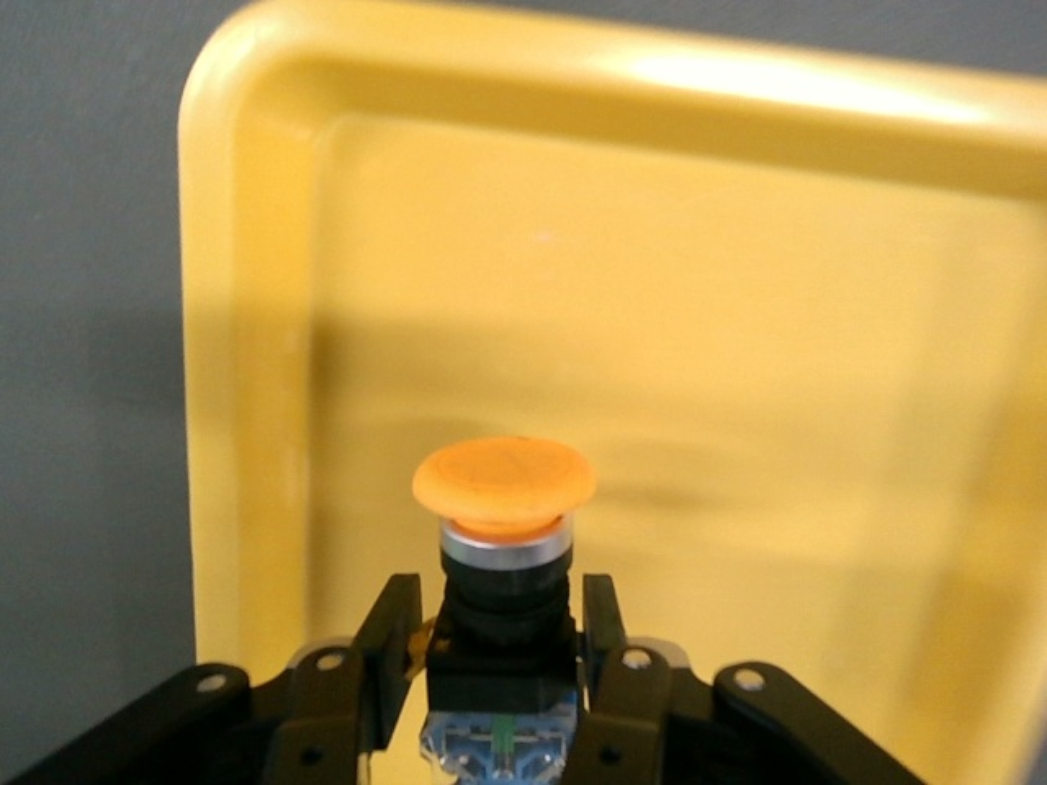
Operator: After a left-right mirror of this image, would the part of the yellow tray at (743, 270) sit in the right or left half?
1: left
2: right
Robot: 1
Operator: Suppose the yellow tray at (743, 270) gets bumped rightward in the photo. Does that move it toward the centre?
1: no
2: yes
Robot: 1
